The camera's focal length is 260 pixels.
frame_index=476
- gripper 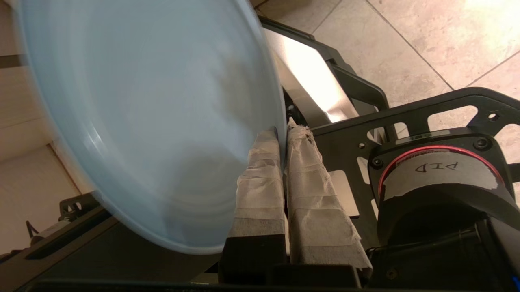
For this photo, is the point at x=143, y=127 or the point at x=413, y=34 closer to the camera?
point at x=143, y=127

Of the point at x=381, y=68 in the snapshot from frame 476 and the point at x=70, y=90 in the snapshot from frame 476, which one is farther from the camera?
point at x=381, y=68 in the snapshot from frame 476

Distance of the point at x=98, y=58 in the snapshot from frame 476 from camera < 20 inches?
yes

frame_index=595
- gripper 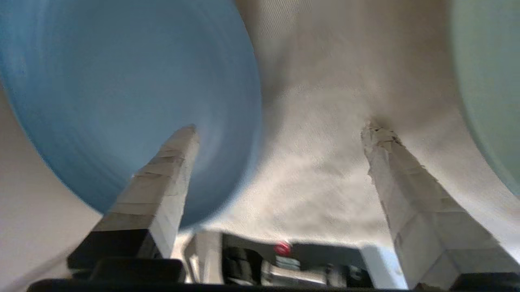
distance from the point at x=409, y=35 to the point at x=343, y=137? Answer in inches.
2.4

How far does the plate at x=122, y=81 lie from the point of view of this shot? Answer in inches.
7.1

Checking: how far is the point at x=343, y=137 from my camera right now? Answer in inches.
6.1

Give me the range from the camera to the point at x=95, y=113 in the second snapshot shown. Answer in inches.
7.8

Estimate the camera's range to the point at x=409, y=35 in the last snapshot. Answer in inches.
4.7

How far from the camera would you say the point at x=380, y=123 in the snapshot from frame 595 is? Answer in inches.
5.6

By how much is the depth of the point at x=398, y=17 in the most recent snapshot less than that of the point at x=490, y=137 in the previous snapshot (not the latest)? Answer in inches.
4.3

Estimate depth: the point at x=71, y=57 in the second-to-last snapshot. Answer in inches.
7.1

